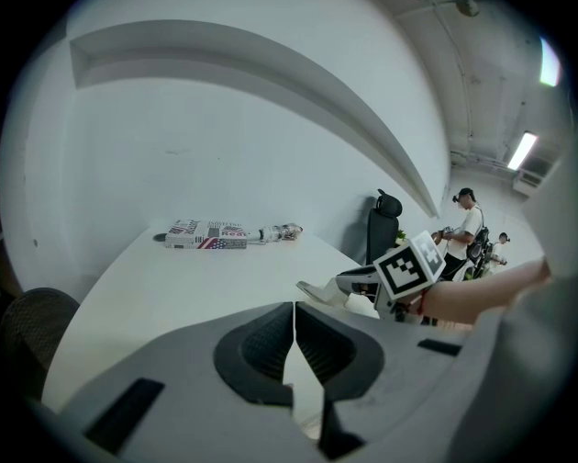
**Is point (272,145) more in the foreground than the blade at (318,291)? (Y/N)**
N

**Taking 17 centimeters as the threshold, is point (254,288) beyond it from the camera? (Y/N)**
Y

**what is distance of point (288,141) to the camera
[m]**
Depth: 0.544 meters.

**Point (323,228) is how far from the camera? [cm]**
Point (323,228) sits about 82.3 centimeters away.

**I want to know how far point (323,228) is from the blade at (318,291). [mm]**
Approximately 550 millimeters.

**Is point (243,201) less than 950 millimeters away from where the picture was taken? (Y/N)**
Y

